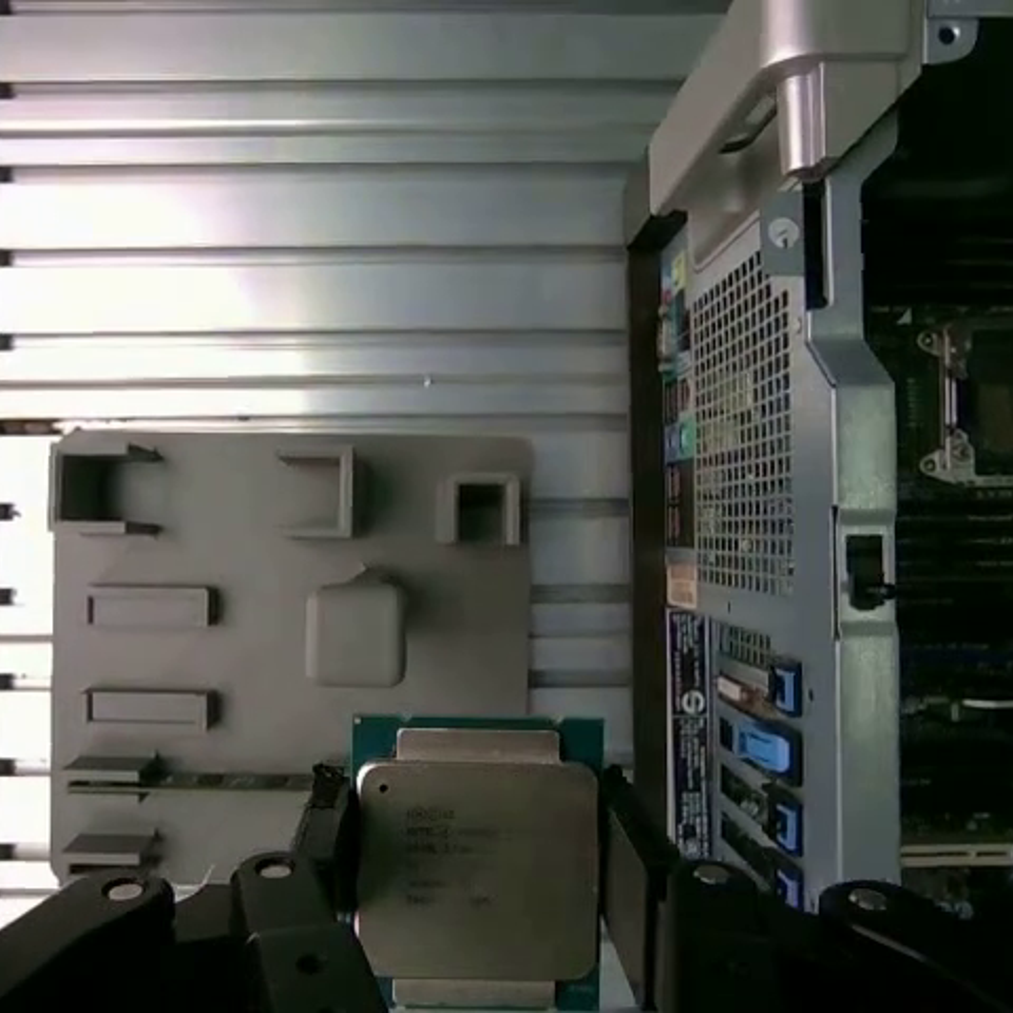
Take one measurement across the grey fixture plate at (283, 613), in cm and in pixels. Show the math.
Real size: about 21.9 cm
Edge pixels: (53, 657), (530, 657)
Apparent size = 530 - 53 = 477 px
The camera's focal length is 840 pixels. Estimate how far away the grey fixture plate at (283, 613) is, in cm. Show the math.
Depth = focal length * real size / apparent size = 840 * 21.9 / 477 = 38.6 cm
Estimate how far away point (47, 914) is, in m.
0.095
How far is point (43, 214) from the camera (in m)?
0.392
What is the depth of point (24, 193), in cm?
39.2
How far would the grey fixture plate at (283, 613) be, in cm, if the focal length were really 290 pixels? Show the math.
Depth = focal length * real size / apparent size = 290 * 21.9 / 477 = 13.3 cm
